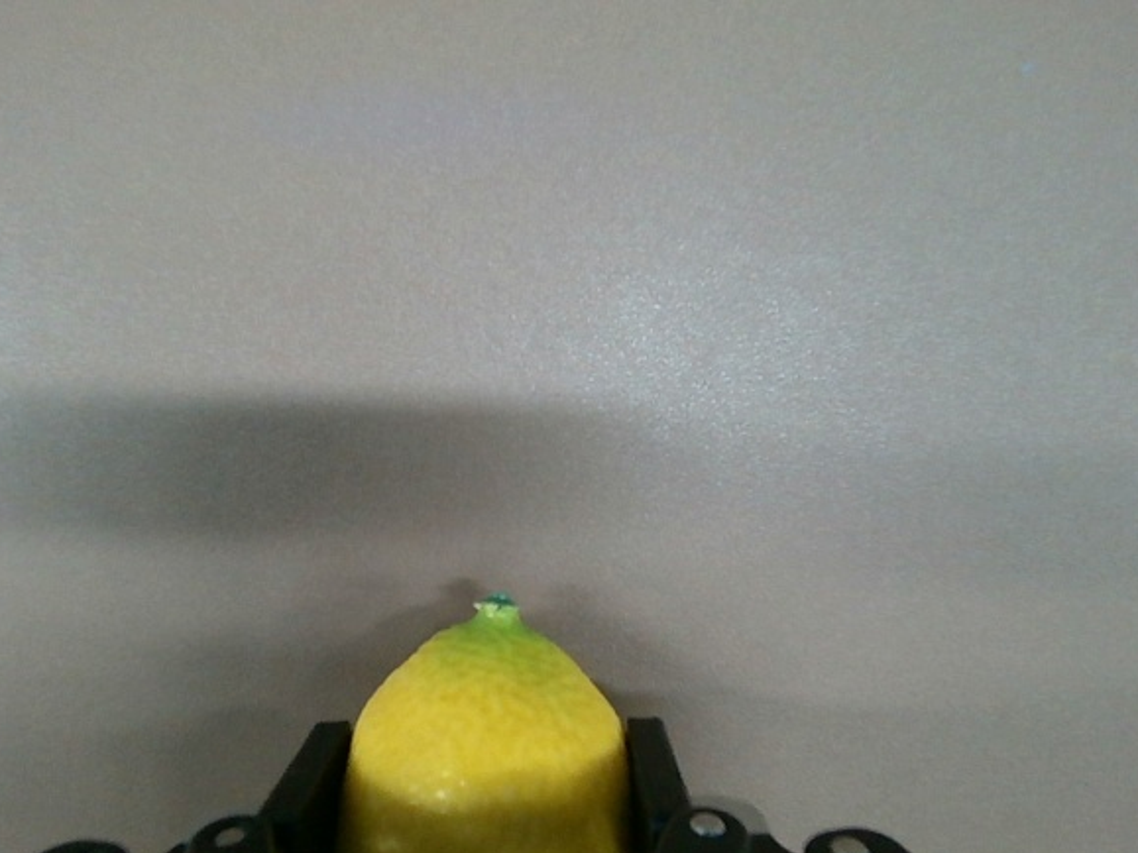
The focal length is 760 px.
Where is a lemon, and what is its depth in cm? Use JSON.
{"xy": [484, 795], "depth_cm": 12.6}
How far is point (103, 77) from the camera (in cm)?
16.0
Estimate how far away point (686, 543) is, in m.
0.172
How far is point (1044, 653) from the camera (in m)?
0.176
